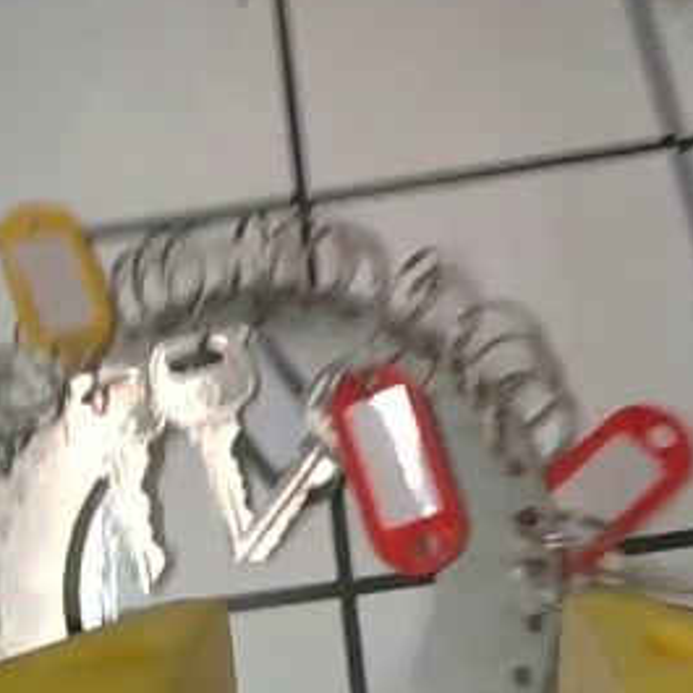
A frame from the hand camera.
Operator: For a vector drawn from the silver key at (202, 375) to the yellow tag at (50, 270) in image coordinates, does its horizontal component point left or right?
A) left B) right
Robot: A
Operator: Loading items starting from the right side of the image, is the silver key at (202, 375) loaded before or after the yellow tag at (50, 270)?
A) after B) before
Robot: B
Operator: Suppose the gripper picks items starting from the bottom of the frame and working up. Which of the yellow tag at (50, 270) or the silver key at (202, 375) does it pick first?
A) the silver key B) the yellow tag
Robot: A
